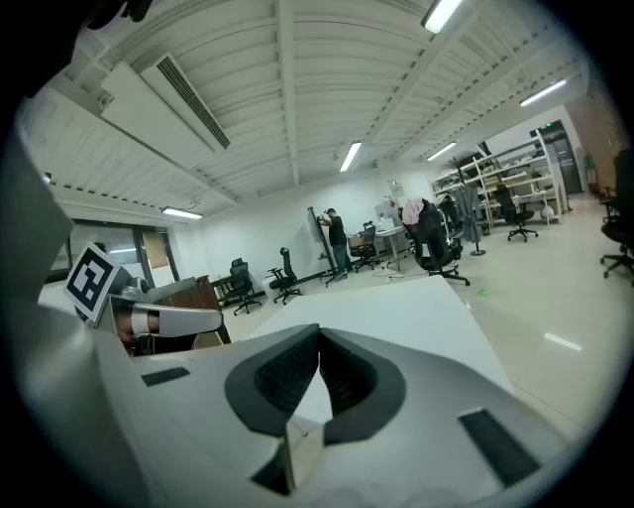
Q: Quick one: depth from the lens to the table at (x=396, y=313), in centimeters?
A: 44 centimetres
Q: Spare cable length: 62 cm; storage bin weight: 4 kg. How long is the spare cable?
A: The spare cable is 62 cm long.
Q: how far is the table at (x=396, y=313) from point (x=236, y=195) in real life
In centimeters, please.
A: 442 centimetres
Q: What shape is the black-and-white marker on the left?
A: The marker is square.
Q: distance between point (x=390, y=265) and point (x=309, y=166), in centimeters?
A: 302 centimetres
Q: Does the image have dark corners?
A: Yes, the corners are black because the wide-angle view is rounded.
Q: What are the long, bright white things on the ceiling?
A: Ceiling lights
